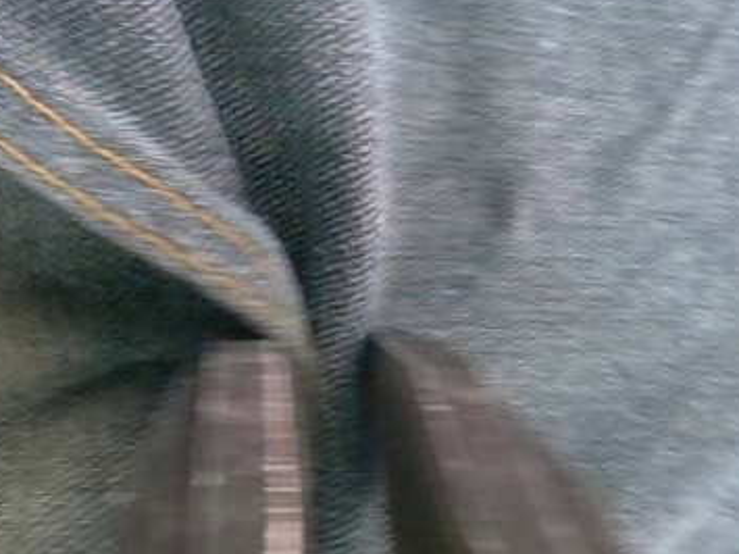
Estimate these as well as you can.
- Range to point (171, 463)? Round it. Answer in a sentence.
- Along the camera's viewing axis, point (171, 463) is 7 centimetres out.
- How far does the camera sit from point (592, 534)? Round it. Answer in a sentence.
- The range from the camera to point (592, 534) is 7 centimetres.
- Of point (613, 436) and point (340, 407), is the latter farther from the camera?
- Nope.
- In this picture, how far from the camera is point (602, 353)? Round it. Answer in a sentence.
- From where the picture was taken, point (602, 353) is about 12 centimetres away.
- What's the camera's distance to point (440, 26)? Round it. Answer in a sentence.
- The z-distance from the camera to point (440, 26) is 10 centimetres.
- In this image, is point (186, 11) over 6 centimetres away from the camera?
- Yep.
